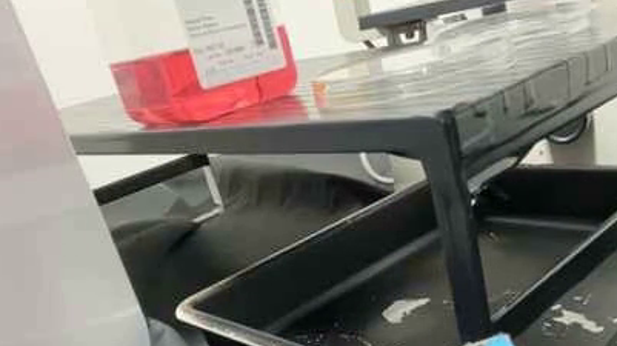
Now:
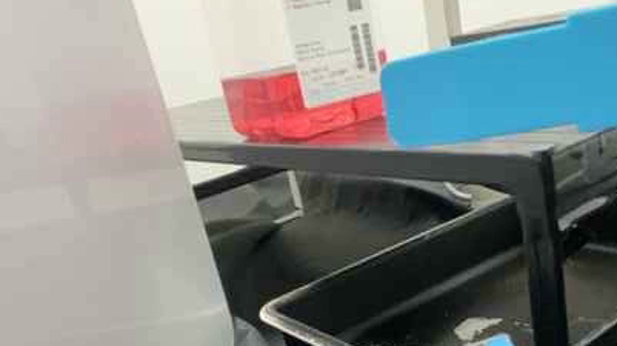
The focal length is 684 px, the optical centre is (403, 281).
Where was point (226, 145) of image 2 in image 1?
[124, 134]
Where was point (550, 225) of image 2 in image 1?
[459, 188]
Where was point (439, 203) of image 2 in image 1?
[361, 189]
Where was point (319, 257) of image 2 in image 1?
[242, 252]
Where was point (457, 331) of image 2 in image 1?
[386, 315]
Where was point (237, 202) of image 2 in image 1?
[152, 202]
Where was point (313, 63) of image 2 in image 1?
[206, 40]
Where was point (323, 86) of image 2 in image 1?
[220, 65]
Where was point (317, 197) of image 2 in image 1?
[237, 193]
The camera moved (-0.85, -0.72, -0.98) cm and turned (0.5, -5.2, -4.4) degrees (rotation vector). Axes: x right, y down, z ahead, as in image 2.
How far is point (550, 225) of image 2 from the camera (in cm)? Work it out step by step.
In image 1: (459, 188)
Lens distortion: small
Without the rotation = (459, 188) rotated by (-0.5, 5.2, 4.4) degrees = (529, 200)
Parallax in y = 200 − 225 = -25 px
Pixels from centre = 200 − 281 = -81 px
Depth = (focal length × move down − pixels from centre × move ahead) / parallax = (684 × (-0.72) − (-81) × (-0.98)) / (-25) = (-492.48 − 79.38) / (-25) = -571.86 / (-25) = 22.9 cm
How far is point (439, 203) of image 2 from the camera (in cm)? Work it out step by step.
In image 1: (361, 189)
Lens distortion: small
Without the rotation = (361, 189) rotated by (-0.5, 5.2, 4.4) degrees = (430, 195)
Parallax in x = 430 − 439 = -9 px, too small to triangulate
Depth by eye ≈ 66.9 cm
